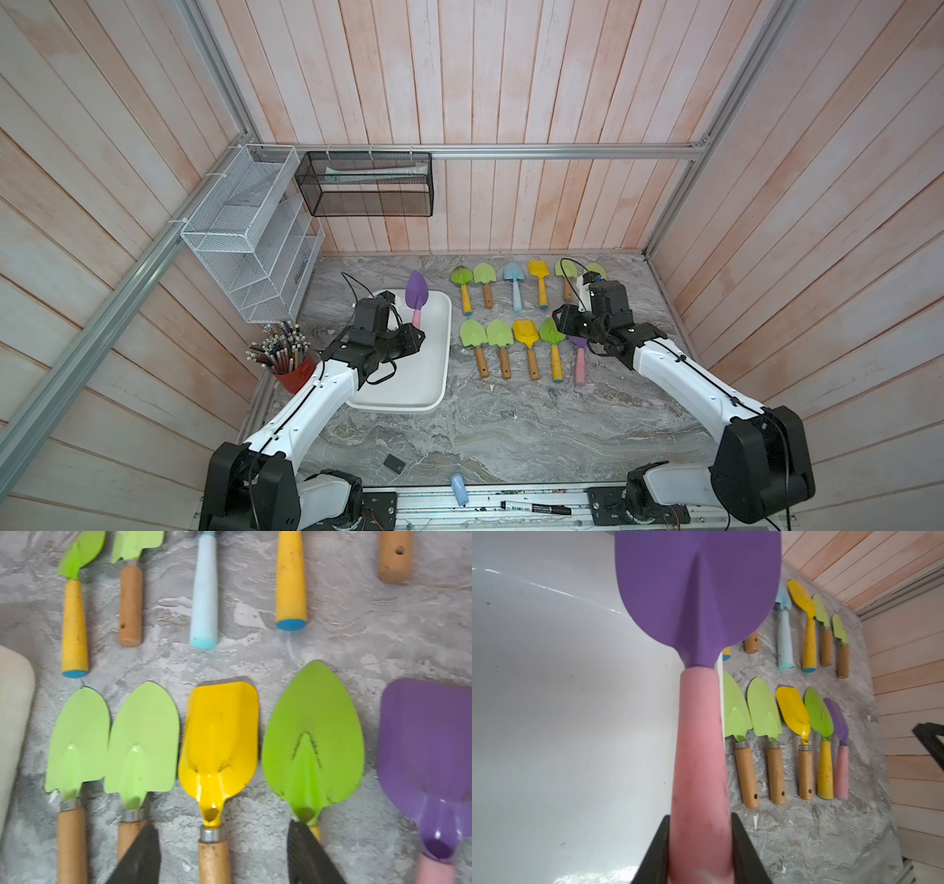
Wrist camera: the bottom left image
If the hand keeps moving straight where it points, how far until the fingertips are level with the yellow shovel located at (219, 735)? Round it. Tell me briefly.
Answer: 14 cm in the pointing direction.
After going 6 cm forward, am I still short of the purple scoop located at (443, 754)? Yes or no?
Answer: Yes
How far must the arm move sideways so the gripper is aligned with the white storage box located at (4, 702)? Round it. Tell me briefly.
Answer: Approximately 22 cm to the left.
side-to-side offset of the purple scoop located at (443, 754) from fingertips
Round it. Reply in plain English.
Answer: 13 cm to the right to line up with the purple scoop located at (443, 754).
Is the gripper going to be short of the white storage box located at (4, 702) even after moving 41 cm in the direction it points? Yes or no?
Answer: No
